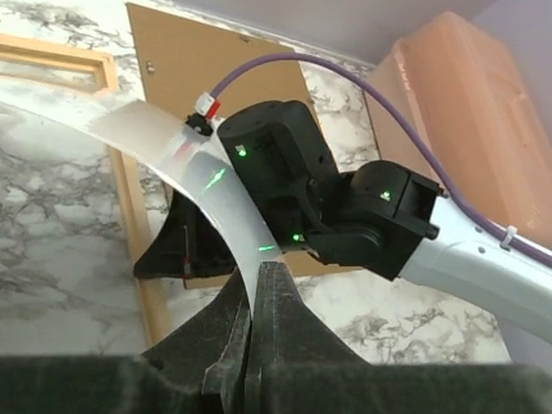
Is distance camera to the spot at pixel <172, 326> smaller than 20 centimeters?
no
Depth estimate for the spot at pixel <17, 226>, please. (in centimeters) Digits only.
47.8
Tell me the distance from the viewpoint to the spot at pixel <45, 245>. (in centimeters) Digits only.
48.5
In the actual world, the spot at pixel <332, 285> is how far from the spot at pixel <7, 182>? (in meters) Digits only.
0.415
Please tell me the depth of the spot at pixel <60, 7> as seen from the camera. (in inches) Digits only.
24.3
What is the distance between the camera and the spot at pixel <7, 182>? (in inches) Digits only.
19.2
